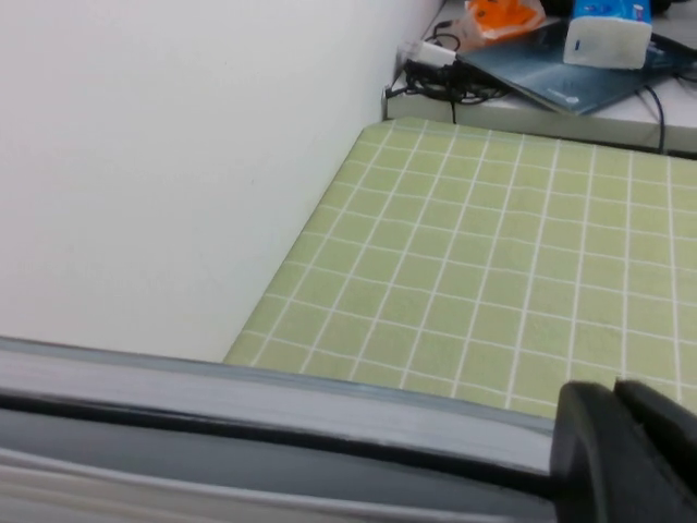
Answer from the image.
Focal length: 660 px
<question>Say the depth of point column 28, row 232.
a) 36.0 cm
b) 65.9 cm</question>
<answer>a</answer>
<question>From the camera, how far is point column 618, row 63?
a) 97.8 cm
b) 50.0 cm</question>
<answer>a</answer>
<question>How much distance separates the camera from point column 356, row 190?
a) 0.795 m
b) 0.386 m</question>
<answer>a</answer>
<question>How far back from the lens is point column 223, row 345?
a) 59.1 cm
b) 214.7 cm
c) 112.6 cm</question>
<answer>a</answer>
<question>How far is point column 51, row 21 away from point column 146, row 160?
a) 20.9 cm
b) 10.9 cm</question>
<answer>b</answer>
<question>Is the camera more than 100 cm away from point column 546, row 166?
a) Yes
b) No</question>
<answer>b</answer>
